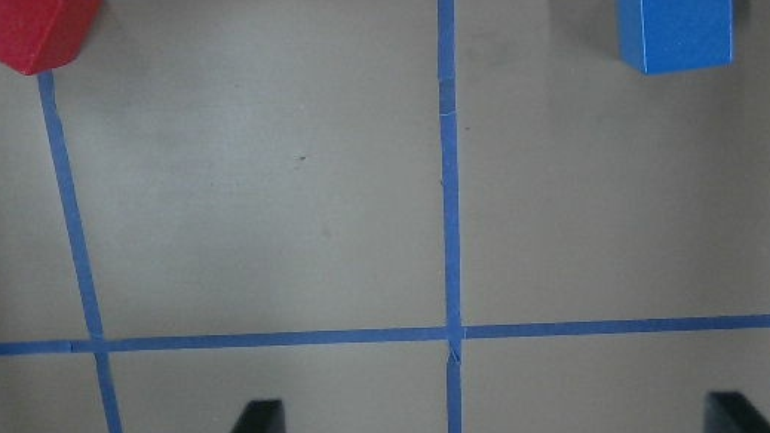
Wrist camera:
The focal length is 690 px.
Question: Suppose the right side of the image were blacked out. Would the red block at <28, 15> be hidden?
Answer: no

Question: Someone sees this photo reflected in a mirror. Which half, left or right, should they look at to find the blue block at <675, 18>?
Answer: left

Question: Imagine looking back at the camera from the far side of the scene. Would the red block at <28, 15> be on your left or right compared to the blue block at <675, 18>?
Answer: right

